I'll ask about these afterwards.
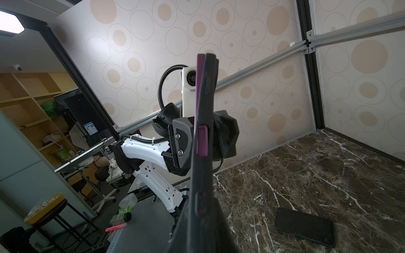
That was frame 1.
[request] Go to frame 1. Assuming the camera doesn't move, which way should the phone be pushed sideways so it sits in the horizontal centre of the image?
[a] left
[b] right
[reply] [a]
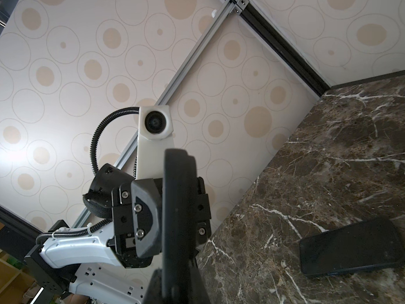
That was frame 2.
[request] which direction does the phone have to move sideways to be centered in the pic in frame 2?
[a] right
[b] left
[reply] [b]
